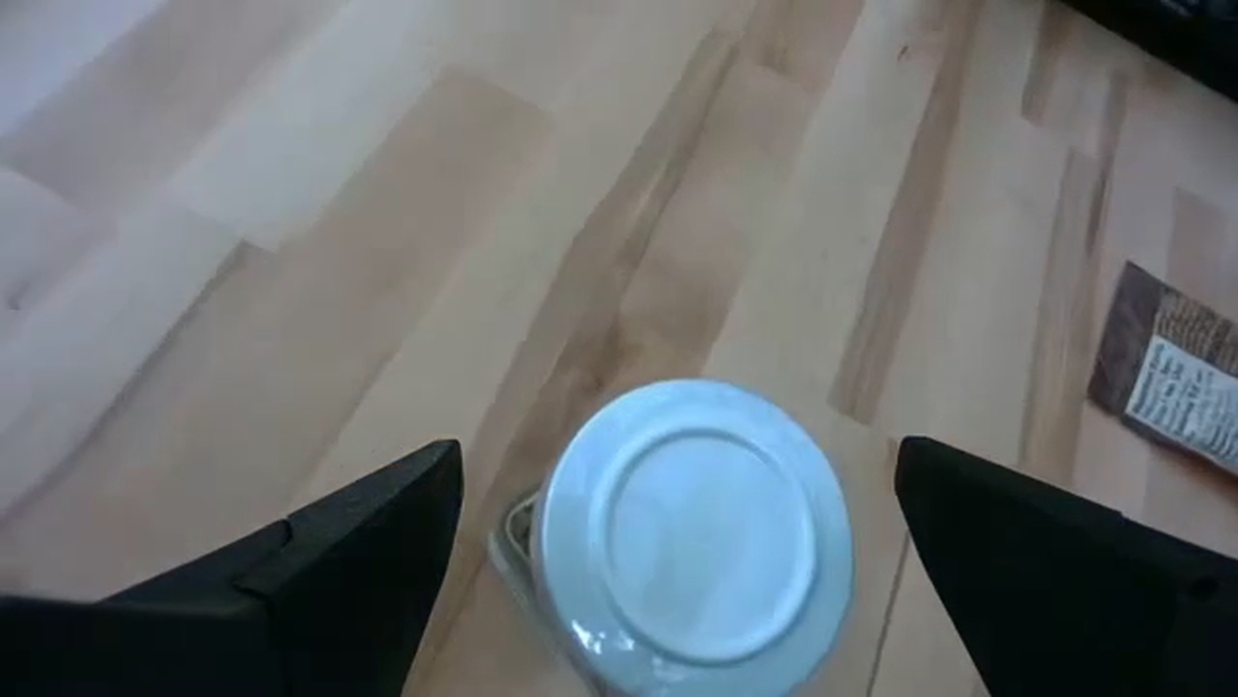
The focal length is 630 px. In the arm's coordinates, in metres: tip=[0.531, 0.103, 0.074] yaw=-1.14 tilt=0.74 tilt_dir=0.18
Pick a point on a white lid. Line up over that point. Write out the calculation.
White lid: at (699, 533)
Going straight down, the gripper lands at: (682, 463)
Offset right in the image ~ -0.005 m, ignoring height (the point only appears right of the landing spot because of the viewpoint)
Offset up in the image ~ -0.014 m
Image right, in the arm's axes = (cos(yaw), sin(yaw)) = (cos(-1.14), sin(-1.14)) = (0.418, -0.909)
Image up, in the arm's axes = (-sin(yaw), cos(yaw)) = (0.909, 0.418)
Move = offset right * image right + offset up * image up = -0.005 * (0.418, -0.909) + (-0.014) * (0.909, 0.418) = (-0.015, -0.001) m
Target = tip + move = (0.531, 0.103) + (-0.015, -0.001) = (0.516, 0.102) m
Length of the move = sqrt((-0.015)**2 + (-0.001)**2) = 0.015 m
Lined up before the move (within 0.02 m)? 0.015 < 0.02, so yes
